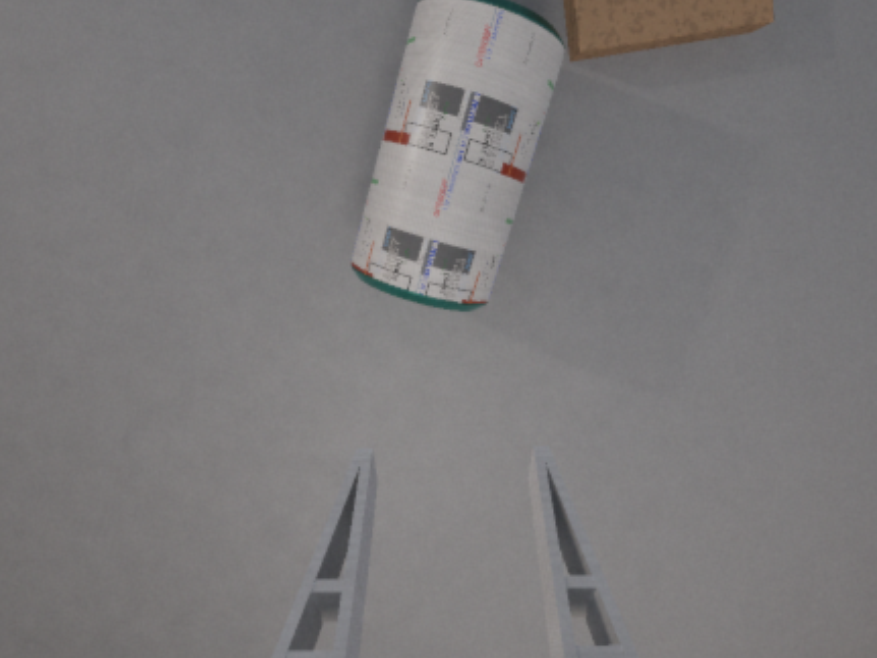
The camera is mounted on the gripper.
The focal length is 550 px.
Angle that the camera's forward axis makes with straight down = 14 deg
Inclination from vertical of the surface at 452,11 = 59 deg
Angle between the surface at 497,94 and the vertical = 75 deg
